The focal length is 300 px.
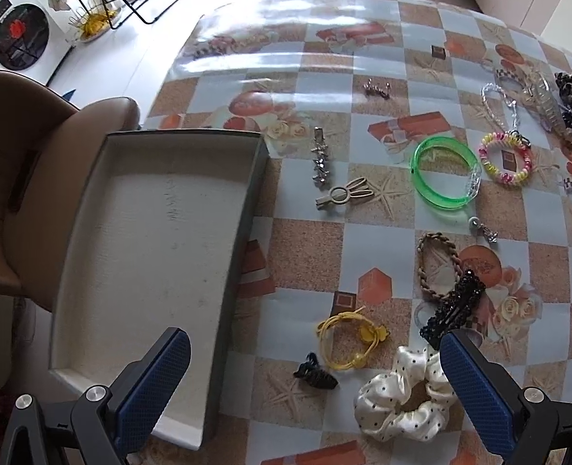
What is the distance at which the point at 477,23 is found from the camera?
40.1 centimetres

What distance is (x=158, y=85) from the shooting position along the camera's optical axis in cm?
120.8

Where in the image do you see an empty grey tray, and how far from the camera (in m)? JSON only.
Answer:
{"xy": [257, 165], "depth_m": 0.290}

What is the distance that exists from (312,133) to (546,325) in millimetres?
364

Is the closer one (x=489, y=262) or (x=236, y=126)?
(x=489, y=262)

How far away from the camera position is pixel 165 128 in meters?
0.35

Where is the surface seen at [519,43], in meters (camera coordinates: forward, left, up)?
(0.377, -0.460, 0.399)

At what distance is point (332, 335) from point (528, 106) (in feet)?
1.49

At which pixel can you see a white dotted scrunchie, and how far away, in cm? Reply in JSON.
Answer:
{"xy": [402, 398], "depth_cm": 20.2}

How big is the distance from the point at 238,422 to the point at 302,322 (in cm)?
11.0

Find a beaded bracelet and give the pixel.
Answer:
(506, 158)

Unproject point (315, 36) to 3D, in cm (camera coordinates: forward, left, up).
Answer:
(41.4, -4.0, 32.3)

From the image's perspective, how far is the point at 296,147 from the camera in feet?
1.09

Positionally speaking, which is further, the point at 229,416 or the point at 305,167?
the point at 305,167

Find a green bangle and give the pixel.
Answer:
[444,170]

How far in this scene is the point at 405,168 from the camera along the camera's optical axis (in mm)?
319

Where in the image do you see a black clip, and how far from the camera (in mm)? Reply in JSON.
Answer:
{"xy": [453, 306], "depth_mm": 246}

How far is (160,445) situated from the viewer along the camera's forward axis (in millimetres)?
209

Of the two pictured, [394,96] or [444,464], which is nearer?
[444,464]

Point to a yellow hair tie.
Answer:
[349, 340]

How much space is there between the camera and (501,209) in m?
0.29

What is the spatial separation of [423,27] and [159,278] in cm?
56.6

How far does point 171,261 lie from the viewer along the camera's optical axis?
0.909 feet
